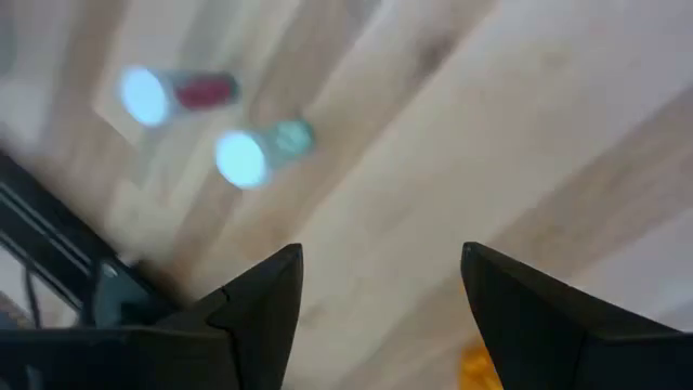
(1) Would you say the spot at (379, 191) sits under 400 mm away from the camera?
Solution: Yep
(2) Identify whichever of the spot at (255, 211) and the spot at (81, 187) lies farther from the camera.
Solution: The spot at (81, 187)
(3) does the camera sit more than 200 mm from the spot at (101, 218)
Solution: Yep
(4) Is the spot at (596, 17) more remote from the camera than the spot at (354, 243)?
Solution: Nope
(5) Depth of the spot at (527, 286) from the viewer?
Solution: 74 mm
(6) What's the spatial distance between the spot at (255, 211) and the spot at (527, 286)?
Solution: 201 mm
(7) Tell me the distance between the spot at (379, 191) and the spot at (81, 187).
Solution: 256 mm
